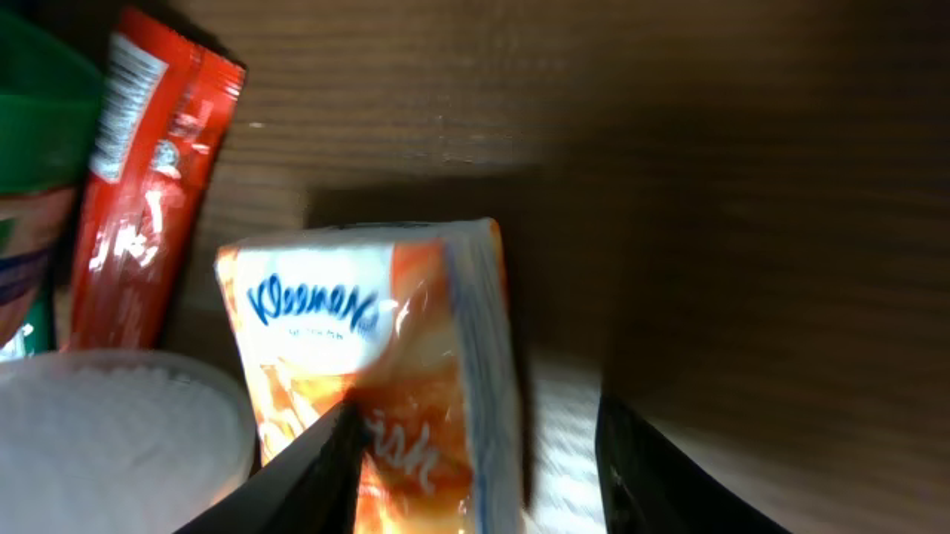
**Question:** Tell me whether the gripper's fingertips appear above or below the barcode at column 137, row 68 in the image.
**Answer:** below

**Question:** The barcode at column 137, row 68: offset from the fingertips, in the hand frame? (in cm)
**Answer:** 8.1 cm to the left, 6.6 cm up, 5.2 cm forward

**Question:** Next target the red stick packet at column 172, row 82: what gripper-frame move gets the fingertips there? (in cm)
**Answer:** 7.2 cm to the left, 6.3 cm up, 5.0 cm forward

